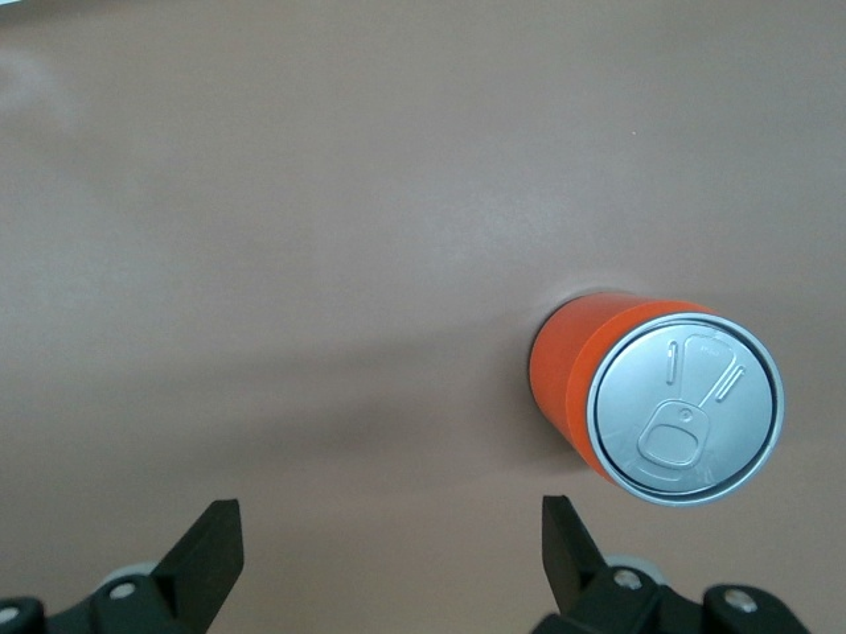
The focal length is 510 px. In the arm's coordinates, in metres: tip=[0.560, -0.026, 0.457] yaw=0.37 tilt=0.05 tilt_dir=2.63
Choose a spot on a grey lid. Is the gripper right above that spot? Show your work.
Grey lid: pixel (685, 402)
Where the gripper would land: (427, 339)
Gap right in the picture ≈ 0.218 m
Gap up in the picture ≈ -0.031 m
Picture right, in the arm's axes = (cos(yaw), sin(yaw)) = (cos(0.37), sin(0.37)) = (0.932, 0.362)
Picture up, in the arm's axes = (-sin(yaw), cos(yaw)) = (-0.362, 0.932)
Move = gap right × picture right + gap up × picture up = 0.218 × (0.932, 0.362) + (-0.031) × (-0.362, 0.932) = (0.214, 0.050) m
Goal = tip + move = (0.560, -0.026) + (0.214, 0.050) = (0.774, 0.024) m
Length of the move = √(0.214² + 0.050²) = 0.220 m
Lined up (within 0.02 m)? 0.220 ≥ 0.02, so no
